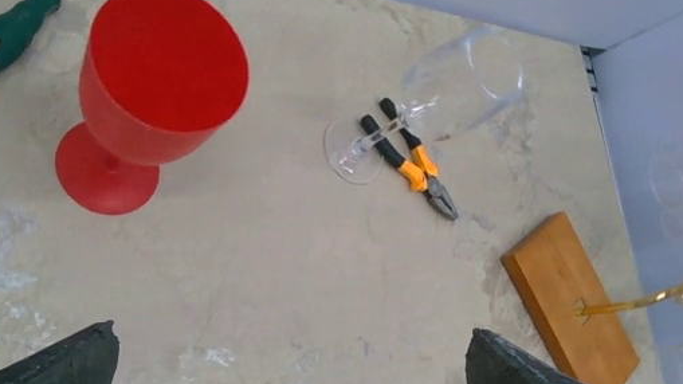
Input: The red goblet at (165,73), left or right of the fingertips, and how much, in m?
Output: left: 0.070
Input: Please estimate how far the red goblet at (165,73) lies ahead of the gripper tips along its pointing axis. [m]
Output: 0.175
